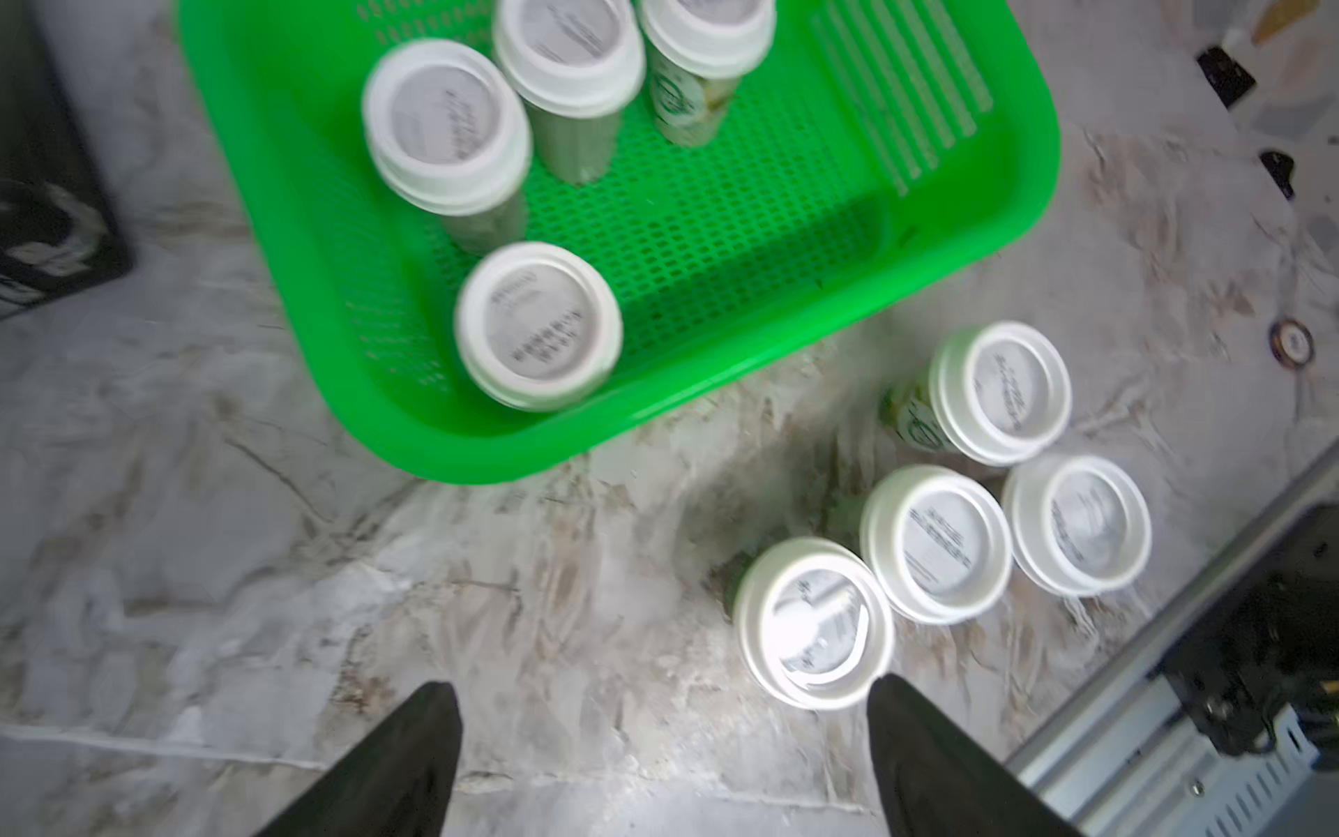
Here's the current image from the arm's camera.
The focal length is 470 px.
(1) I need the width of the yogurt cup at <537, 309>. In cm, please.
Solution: I'd say 7.1 centimetres.
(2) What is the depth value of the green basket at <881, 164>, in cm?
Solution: Around 31.5 centimetres.
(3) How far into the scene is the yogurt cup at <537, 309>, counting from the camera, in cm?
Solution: About 21.2 centimetres.
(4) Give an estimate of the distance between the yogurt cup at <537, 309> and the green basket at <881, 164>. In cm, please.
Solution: About 25.6 centimetres apart.
